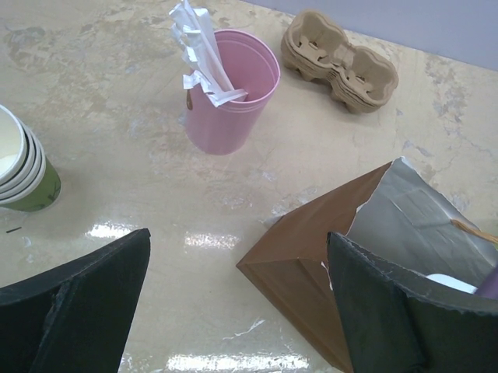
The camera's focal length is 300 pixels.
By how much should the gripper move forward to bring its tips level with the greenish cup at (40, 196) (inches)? 5.7 in more.
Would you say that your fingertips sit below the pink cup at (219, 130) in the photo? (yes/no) Yes.
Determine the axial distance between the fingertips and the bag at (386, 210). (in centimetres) That'd be 9.9 cm.
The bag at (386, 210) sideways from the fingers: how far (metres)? 0.137 m right to line up with the bag at (386, 210).
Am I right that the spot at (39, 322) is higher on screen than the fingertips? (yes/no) No.
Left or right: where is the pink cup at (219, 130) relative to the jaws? Hmm, left.
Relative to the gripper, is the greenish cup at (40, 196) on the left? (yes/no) yes
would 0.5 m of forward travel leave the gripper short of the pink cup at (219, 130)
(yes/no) no
